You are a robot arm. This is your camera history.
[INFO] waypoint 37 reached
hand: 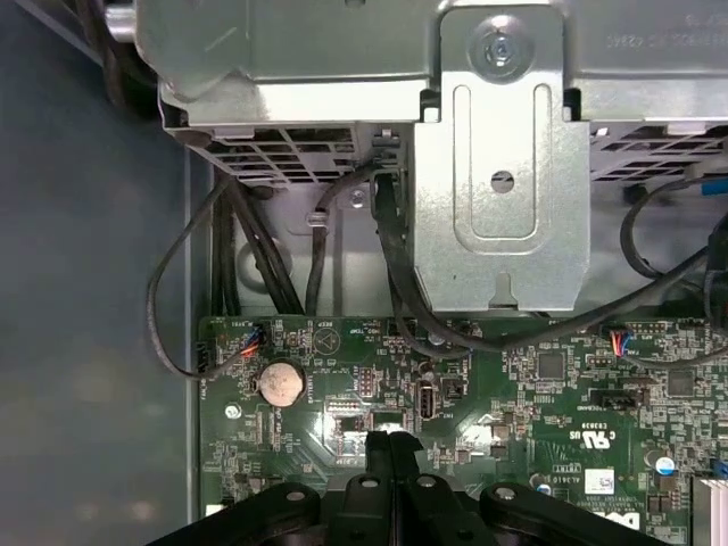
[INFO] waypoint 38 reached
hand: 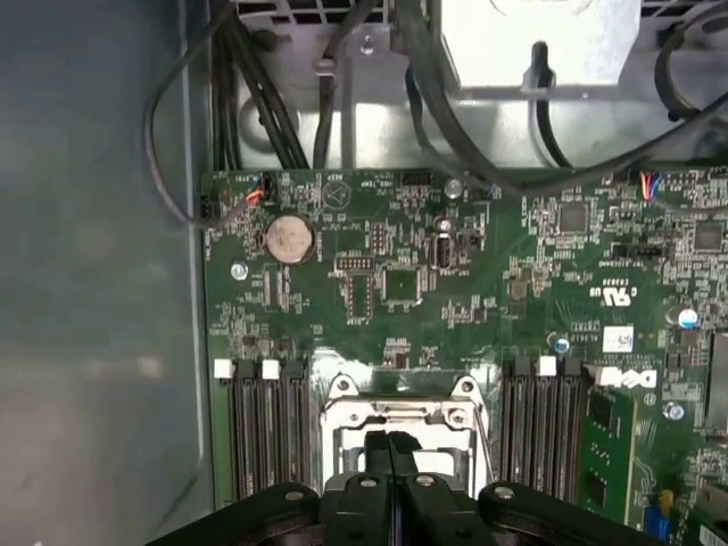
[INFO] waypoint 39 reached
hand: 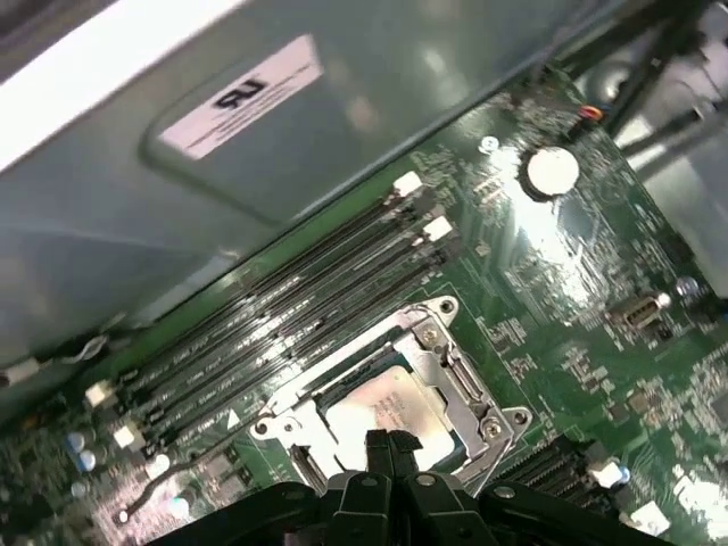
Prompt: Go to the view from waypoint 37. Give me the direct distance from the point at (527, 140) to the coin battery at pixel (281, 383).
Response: approximately 14.3 centimetres

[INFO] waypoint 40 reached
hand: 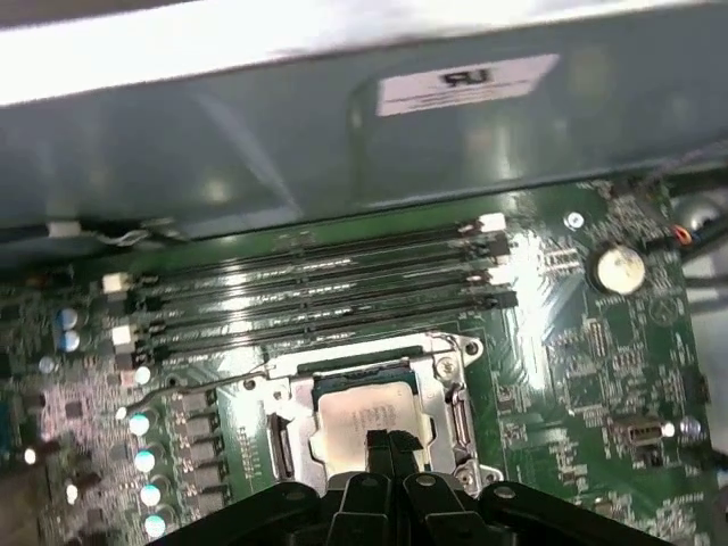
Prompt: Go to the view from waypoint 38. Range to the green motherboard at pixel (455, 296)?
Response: approximately 20.0 centimetres

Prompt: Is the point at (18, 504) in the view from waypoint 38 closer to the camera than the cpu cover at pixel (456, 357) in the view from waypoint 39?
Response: yes

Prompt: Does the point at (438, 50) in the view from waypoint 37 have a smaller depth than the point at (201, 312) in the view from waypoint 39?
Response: yes

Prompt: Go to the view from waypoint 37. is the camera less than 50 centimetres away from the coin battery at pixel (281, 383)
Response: yes

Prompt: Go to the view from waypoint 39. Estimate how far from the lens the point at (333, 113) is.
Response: approximately 11.0 centimetres

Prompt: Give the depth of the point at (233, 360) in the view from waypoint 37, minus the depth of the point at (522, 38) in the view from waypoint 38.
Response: 8.2 centimetres

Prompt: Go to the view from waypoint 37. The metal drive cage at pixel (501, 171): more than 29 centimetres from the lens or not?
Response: no

